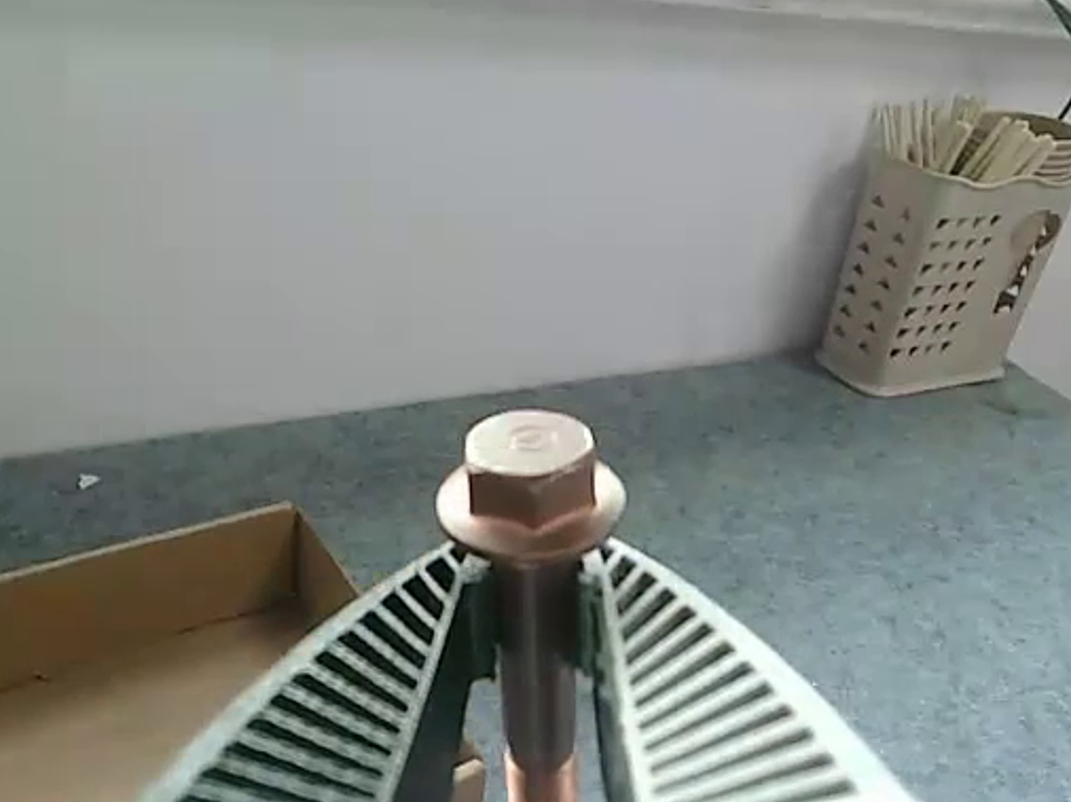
- need width of the beige slotted holder
- 13.9 cm
- Determine whether the beige slotted holder or the copper bolt at (x=530, y=500) is closer to the camera.
- The copper bolt
- What depth would a depth sensor at the camera report for the cardboard box at (x=37, y=690)?
- 35.5 cm
